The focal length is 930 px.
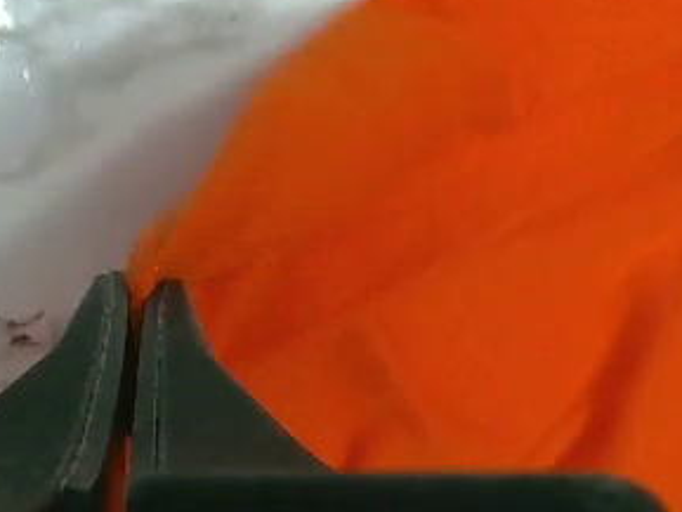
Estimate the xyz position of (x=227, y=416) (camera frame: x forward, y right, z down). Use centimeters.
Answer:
(9.1, -1.1, 1.5)

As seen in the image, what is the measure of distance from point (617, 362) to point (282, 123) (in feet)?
0.404

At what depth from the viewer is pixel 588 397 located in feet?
0.942

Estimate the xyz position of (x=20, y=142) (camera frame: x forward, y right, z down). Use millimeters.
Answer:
(230, -83, -29)

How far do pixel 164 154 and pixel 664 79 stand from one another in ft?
0.486

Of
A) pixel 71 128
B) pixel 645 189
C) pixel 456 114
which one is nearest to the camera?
pixel 71 128

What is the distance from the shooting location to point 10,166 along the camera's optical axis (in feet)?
0.755

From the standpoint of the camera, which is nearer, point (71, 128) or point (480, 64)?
point (71, 128)

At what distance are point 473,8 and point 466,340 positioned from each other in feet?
0.303

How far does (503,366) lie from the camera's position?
0.898ft

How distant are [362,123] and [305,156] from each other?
0.018 m

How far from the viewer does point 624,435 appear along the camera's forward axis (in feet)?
0.953

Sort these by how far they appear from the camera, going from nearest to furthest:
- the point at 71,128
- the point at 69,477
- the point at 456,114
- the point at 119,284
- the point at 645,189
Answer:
the point at 69,477, the point at 119,284, the point at 71,128, the point at 456,114, the point at 645,189

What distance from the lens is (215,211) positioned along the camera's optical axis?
0.242 metres

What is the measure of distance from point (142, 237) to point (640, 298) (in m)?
0.148

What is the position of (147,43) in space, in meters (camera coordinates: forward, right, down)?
(0.238, -0.051, -0.056)

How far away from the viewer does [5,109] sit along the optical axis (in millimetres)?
227

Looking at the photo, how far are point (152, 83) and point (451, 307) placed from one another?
103 millimetres

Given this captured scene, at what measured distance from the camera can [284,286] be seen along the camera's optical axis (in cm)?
24.4

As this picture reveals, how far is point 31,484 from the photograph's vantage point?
70 mm

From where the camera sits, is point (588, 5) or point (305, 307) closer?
point (305, 307)

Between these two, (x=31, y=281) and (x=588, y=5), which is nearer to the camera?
(x=31, y=281)

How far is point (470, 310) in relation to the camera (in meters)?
0.268
